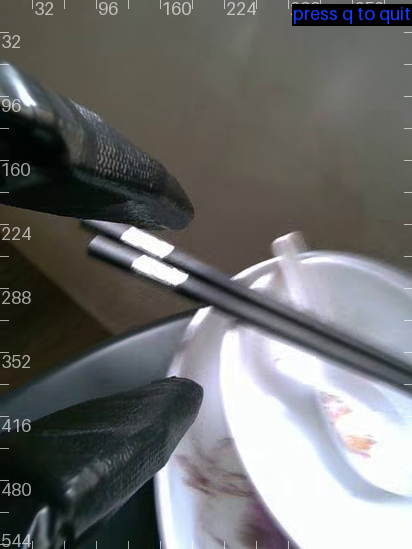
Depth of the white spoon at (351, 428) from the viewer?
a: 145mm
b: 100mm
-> a: 145mm
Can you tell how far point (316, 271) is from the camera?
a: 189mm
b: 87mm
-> a: 189mm
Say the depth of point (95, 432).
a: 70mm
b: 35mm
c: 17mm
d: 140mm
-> a: 70mm
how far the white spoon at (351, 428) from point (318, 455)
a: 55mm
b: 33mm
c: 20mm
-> c: 20mm
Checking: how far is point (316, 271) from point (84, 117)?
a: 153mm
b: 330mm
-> a: 153mm
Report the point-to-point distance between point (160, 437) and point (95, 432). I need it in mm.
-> 13mm
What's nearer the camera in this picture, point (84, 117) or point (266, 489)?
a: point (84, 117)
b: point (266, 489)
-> a: point (84, 117)
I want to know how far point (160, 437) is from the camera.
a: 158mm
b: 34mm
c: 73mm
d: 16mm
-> c: 73mm
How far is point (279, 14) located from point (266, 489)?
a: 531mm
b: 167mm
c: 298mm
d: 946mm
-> c: 298mm
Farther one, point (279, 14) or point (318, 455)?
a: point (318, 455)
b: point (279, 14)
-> b: point (279, 14)
